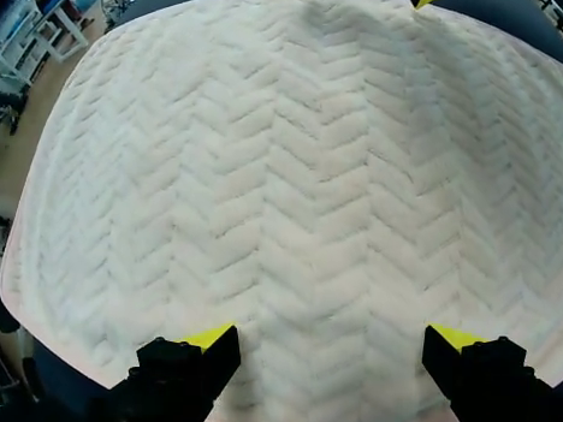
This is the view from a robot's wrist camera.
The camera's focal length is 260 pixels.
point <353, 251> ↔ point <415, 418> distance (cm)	10.0
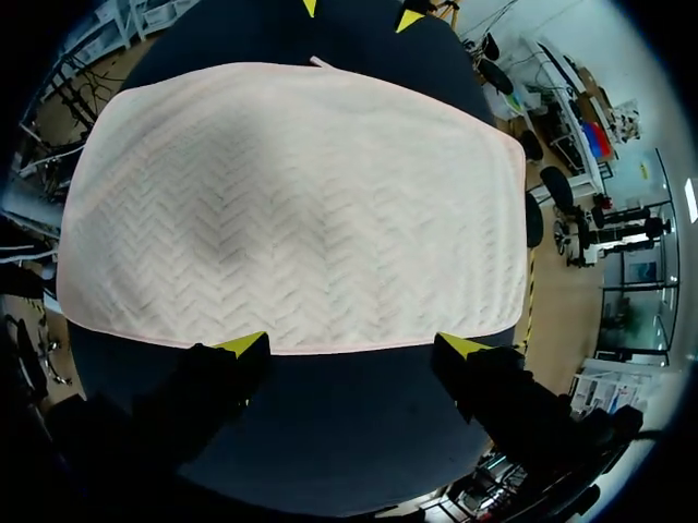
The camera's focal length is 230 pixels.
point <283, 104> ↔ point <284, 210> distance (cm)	13.4
